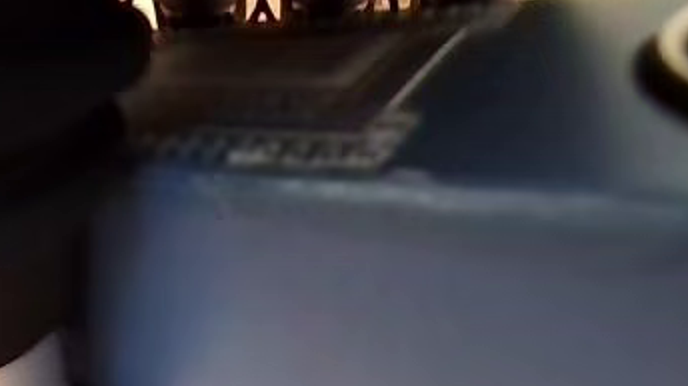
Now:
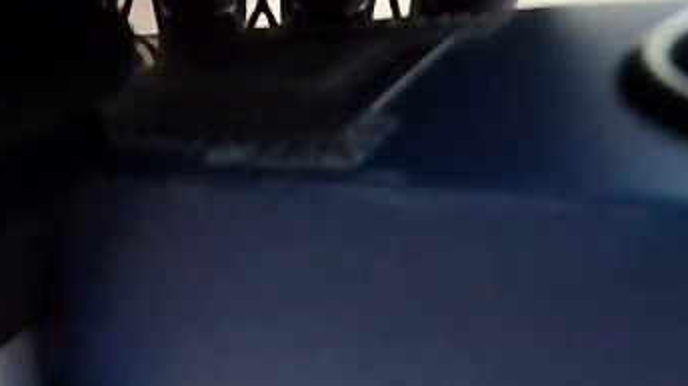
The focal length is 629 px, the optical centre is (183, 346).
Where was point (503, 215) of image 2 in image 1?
on the gripper
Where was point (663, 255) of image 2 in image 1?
on the gripper
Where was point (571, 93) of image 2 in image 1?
on the gripper
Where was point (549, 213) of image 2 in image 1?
on the gripper
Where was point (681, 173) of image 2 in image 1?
on the gripper
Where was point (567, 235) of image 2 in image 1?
on the gripper
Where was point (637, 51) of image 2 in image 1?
on the gripper
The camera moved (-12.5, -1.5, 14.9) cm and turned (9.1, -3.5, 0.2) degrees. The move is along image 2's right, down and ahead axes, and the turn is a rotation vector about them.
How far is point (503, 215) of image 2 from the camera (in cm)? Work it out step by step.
In image 1: it moves with the camera, so can't triangulate
Depth by eye ~ 4.2 cm
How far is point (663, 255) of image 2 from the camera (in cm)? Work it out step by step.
In image 1: it moves with the camera, so can't triangulate
Depth by eye ~ 3.8 cm
